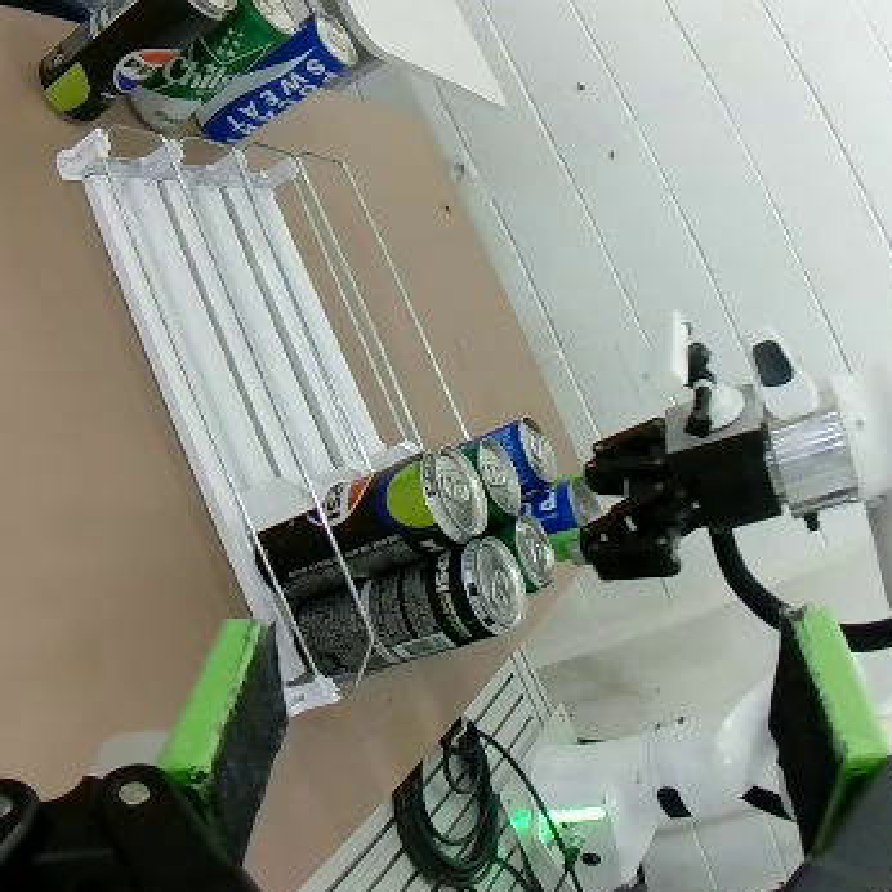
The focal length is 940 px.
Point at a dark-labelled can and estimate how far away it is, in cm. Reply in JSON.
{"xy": [418, 509], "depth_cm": 49.2}
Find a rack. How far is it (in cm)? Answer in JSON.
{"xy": [284, 400], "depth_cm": 65.9}
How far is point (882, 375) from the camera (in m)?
0.550
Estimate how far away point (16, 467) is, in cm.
44.4
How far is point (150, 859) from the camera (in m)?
0.087
